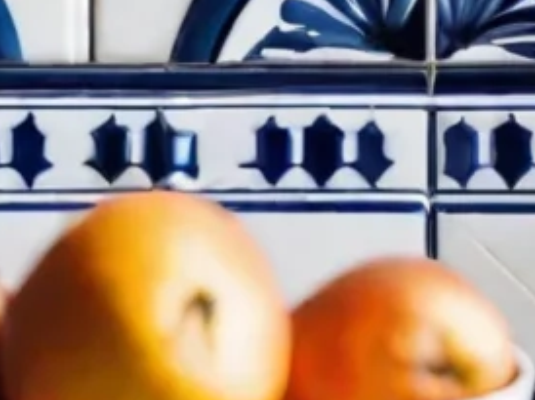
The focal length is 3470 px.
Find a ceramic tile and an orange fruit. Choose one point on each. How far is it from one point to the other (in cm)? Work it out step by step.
Ceramic tile: at (196, 151), depth ≈ 103.1 cm
Orange fruit: at (147, 326), depth ≈ 79.5 cm
Gap across the image ≈ 1.6 cm
Depth gap = 103.1 − 79.5 = 23.6 cm
Straight-line distance = √(gap across the image² + depth gap²) = √(1.6² + 23.6²) = 23.7 cm
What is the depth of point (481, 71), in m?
1.032
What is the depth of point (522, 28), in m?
1.034
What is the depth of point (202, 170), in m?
1.031
